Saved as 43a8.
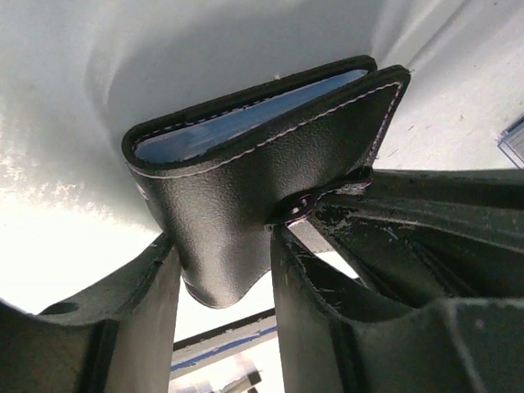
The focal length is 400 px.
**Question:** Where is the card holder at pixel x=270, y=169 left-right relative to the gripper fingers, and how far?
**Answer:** 1.2cm right

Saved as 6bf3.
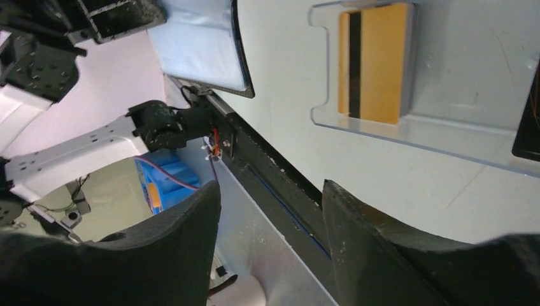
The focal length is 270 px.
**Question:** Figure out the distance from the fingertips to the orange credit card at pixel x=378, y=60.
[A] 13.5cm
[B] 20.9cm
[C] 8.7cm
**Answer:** A

